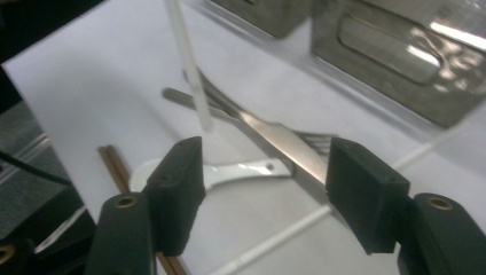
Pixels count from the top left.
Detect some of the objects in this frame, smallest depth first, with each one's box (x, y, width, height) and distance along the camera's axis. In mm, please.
1. metal container: [312, 0, 174, 127], 170 mm
2. white plastic straw: [211, 205, 120, 70], 184 mm
3. metal table knife: [202, 74, 125, 129], 187 mm
4. white plastic straw: [391, 120, 78, 52], 199 mm
5. metal fork: [163, 88, 174, 74], 217 mm
6. brown wooden chopstick: [97, 146, 90, 129], 242 mm

